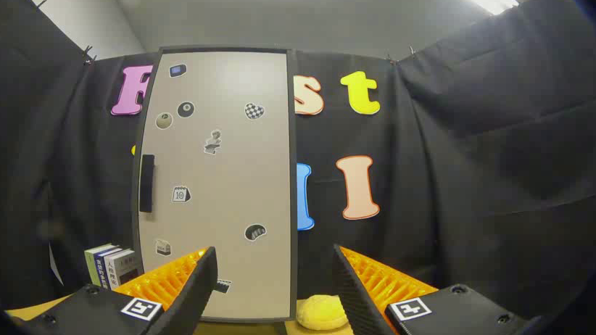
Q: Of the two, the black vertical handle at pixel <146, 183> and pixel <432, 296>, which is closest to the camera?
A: pixel <432, 296>
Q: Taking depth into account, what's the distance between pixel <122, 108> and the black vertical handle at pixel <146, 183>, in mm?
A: 763
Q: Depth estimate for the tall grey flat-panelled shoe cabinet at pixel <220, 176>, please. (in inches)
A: 19.7
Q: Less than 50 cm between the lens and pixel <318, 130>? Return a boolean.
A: false
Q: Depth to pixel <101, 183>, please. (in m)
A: 0.786
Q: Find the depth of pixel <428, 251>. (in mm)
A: 879
